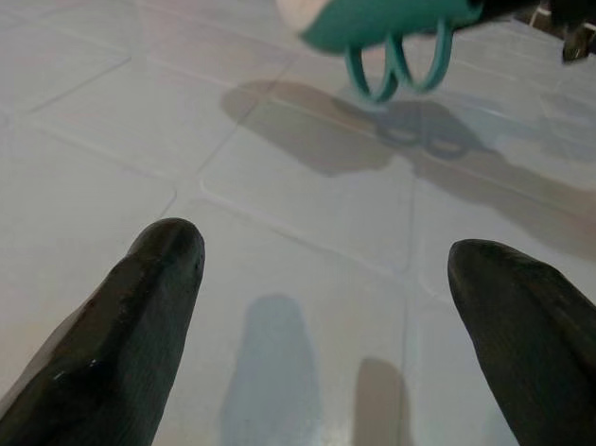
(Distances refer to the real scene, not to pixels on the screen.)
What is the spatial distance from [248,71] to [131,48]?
0.093 metres

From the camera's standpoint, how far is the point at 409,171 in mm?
220

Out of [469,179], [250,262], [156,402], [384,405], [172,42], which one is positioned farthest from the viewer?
[172,42]

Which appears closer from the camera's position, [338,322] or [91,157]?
[338,322]

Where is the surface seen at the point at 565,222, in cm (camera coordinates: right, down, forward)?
(14.4, 0.0, 20.4)

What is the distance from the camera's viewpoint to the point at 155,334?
0.228 feet

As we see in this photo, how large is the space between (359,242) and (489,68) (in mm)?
318

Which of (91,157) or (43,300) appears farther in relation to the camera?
(91,157)

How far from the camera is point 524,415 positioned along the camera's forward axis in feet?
0.230

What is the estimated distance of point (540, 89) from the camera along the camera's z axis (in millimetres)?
362

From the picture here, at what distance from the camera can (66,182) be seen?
0.582 ft

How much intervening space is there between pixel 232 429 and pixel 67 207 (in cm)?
11.8

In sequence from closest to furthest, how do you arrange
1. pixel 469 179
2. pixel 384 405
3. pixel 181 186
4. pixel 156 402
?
1. pixel 156 402
2. pixel 384 405
3. pixel 181 186
4. pixel 469 179

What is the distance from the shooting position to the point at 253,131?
0.229 meters

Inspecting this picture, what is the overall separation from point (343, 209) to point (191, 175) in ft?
0.254

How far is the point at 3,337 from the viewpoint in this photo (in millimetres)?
121

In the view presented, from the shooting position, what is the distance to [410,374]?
12.9cm

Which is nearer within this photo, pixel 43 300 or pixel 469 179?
pixel 43 300

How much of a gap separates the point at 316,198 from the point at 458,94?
0.666ft

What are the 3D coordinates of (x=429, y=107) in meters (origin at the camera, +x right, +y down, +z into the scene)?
(0.099, -0.087, 0.289)

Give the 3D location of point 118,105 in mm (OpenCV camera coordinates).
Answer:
(-108, -71, 233)

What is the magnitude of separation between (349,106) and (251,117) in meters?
0.075

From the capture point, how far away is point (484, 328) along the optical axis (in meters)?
0.084
